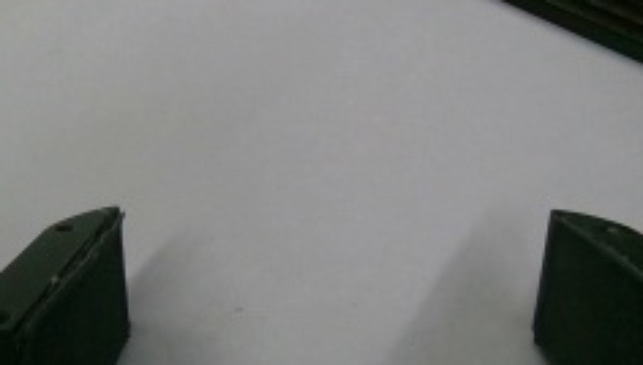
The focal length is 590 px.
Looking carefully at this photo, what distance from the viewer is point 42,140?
0.389ft

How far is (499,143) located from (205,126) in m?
0.061

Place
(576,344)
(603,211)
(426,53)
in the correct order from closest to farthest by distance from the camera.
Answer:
(576,344)
(603,211)
(426,53)

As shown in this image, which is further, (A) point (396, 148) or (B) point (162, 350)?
(A) point (396, 148)

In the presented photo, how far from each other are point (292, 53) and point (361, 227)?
4.6cm

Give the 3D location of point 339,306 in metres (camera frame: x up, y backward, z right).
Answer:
(-0.022, -0.104, 0.003)

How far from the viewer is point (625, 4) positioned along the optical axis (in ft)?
0.469

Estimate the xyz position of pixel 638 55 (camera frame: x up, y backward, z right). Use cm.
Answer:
(2.8, -13.8, 7.0)

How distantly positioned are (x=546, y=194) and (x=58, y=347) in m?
0.093

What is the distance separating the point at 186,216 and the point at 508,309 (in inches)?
2.40

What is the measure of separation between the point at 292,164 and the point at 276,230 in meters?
0.015

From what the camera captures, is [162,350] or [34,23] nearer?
[162,350]

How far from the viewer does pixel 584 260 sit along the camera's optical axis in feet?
0.269

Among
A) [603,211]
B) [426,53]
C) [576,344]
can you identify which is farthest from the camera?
[426,53]

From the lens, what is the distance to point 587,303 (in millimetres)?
81

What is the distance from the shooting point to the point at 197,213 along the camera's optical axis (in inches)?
4.40

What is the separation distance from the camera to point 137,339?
3.88 inches

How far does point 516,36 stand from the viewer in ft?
0.463

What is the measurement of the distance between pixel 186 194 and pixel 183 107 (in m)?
0.022

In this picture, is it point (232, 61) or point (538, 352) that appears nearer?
point (538, 352)

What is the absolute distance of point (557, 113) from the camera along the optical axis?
13.0 cm

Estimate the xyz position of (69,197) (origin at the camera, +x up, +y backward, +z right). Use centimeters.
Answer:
(-0.3, -11.2, -4.9)

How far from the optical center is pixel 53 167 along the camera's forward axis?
0.378 ft
